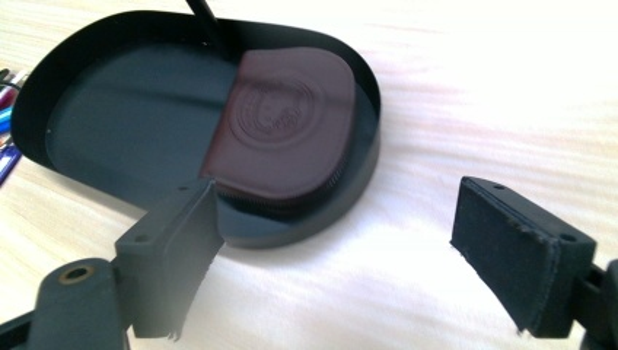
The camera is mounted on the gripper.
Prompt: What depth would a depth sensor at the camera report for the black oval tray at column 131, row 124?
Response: Roughly 256 millimeters from the viewpoint.

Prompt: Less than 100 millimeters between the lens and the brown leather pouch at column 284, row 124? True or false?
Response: False

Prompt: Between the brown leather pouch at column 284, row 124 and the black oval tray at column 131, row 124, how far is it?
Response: Looks like 147 millimeters.

